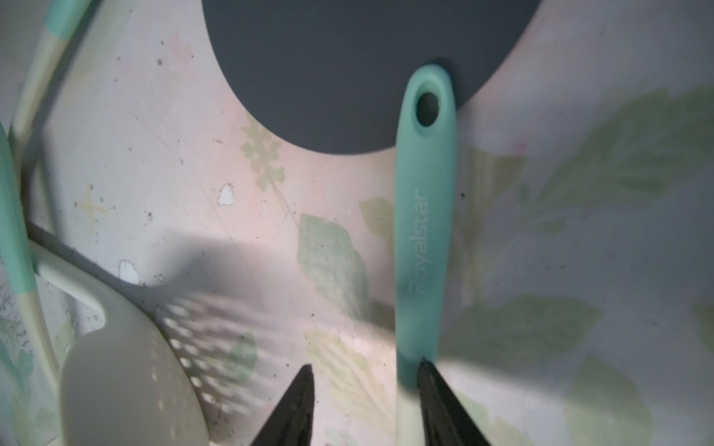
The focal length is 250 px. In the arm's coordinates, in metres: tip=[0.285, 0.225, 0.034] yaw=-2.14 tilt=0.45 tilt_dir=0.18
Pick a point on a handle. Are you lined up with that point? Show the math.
Handle: at (425, 169)
Going straight down, the gripper lands at: (377, 340)
Gap right in the picture ≈ 0.020 m
Gap up in the picture ≈ 0.071 m
Picture right, in the arm's axes = (cos(yaw), sin(yaw)) = (cos(-2.14), sin(-2.14)) = (-0.539, -0.842)
Picture up, in the arm's axes = (-sin(yaw), cos(yaw)) = (0.842, -0.539)
Move = gap right × picture right + gap up × picture up = 0.020 × (-0.539, -0.842) + 0.071 × (0.842, -0.539) = (0.049, -0.055) m
Target = tip + move = (0.285, 0.225) + (0.049, -0.055) = (0.334, 0.170) m
Length of the move = √(0.049² + (-0.055)²) = 0.074 m
Lined up (within 0.02 m)? 0.074 ≥ 0.02, so no
